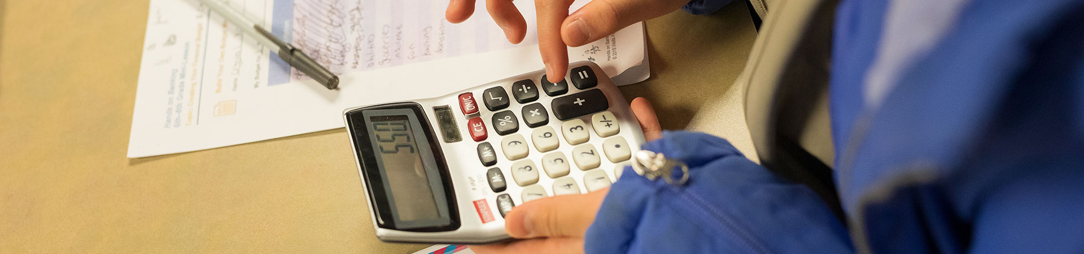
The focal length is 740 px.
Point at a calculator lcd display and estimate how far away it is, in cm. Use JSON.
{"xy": [403, 169], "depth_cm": 36.3}
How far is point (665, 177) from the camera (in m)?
0.296
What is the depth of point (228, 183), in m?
0.413
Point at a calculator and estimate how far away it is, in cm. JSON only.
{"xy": [488, 153], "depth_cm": 37.4}
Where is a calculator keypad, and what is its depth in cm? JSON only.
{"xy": [547, 136], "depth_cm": 37.6}
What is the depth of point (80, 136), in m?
0.453
